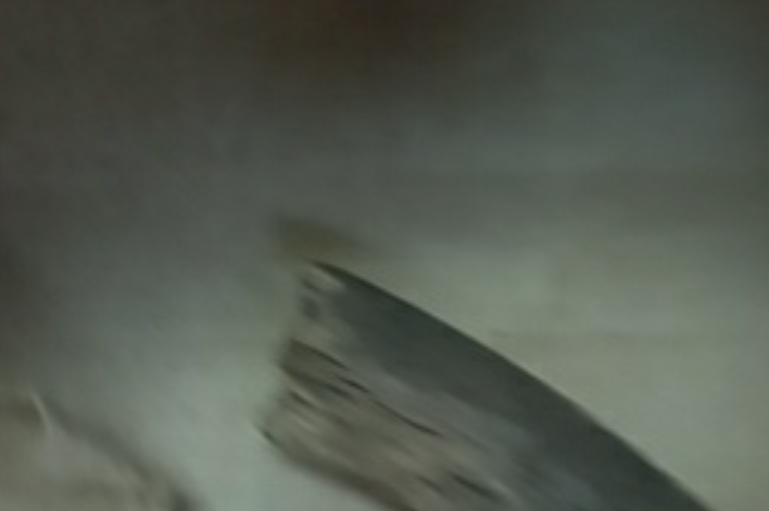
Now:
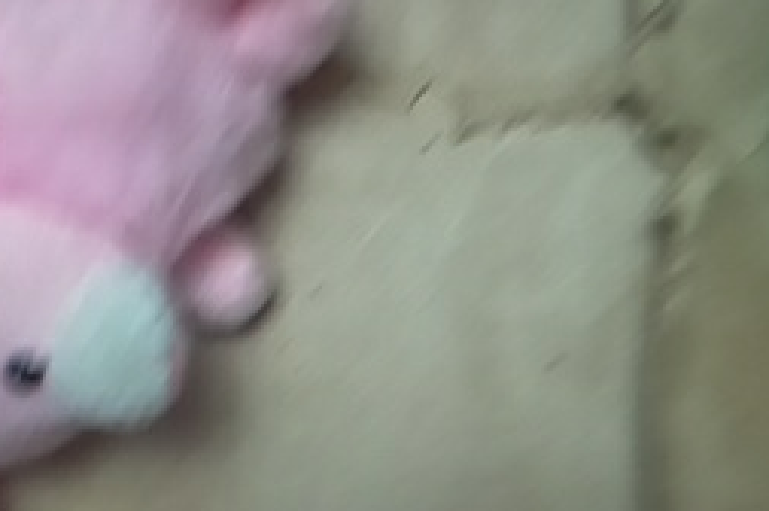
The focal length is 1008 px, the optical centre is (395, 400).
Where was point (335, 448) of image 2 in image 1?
out of view
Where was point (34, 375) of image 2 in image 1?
out of view
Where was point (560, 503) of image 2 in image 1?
out of view
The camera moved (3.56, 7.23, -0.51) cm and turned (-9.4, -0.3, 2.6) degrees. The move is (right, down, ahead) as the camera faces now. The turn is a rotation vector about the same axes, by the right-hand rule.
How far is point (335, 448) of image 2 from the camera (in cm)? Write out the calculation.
In image 1: out of view, so can't triangulate
Depth by eye ≈ 14.1 cm
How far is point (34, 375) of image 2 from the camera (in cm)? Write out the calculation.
In image 1: out of view, so can't triangulate
Depth by eye ≈ 10.7 cm
